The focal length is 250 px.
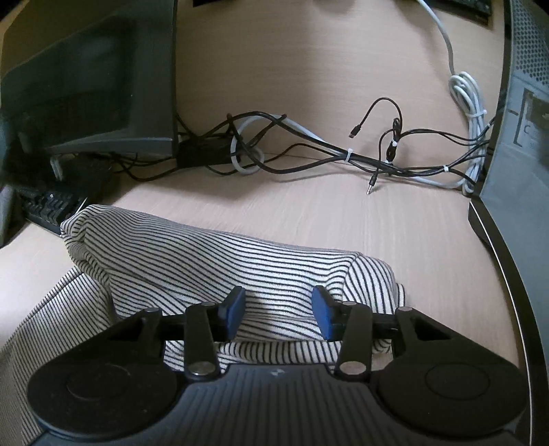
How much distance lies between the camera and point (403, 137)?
0.333 metres

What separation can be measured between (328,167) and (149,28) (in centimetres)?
32.6

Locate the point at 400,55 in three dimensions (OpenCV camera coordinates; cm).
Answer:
(17.5, -25.3, 27.2)

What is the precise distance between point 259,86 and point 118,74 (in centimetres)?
22.8

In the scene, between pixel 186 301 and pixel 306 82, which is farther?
pixel 306 82

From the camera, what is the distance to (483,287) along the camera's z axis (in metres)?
0.201

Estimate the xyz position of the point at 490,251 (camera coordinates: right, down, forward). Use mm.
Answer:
(266, 25, 240)

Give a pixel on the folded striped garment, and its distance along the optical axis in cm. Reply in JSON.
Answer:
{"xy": [191, 260], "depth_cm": 15.5}

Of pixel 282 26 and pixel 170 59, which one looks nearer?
pixel 170 59

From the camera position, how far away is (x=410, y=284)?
0.704ft

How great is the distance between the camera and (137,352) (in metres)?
0.058

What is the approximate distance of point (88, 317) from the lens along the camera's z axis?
160 millimetres

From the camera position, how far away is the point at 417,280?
21.7cm

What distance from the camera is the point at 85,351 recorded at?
0.051m

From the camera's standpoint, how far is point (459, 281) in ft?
0.694

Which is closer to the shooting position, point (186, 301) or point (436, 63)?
point (186, 301)

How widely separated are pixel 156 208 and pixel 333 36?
1.151 ft

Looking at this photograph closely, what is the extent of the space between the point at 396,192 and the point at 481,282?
0.182 metres
